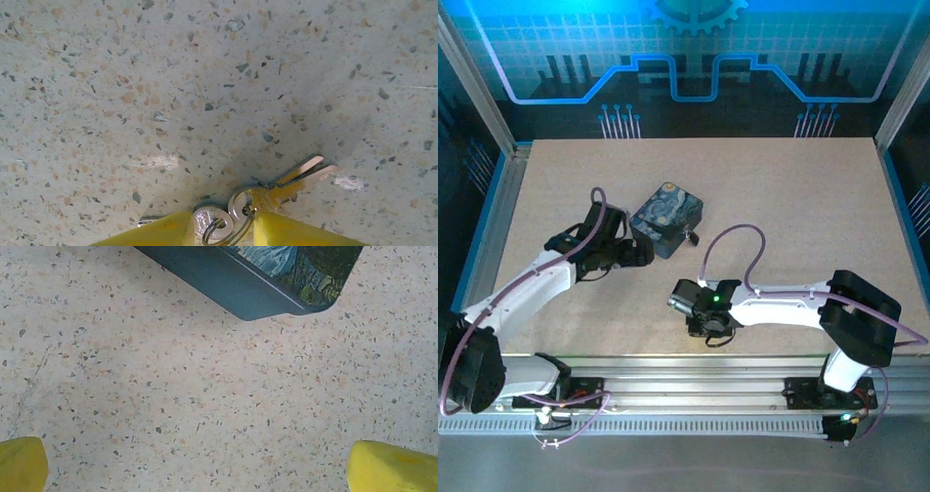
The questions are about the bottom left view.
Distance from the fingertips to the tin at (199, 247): 9 cm.
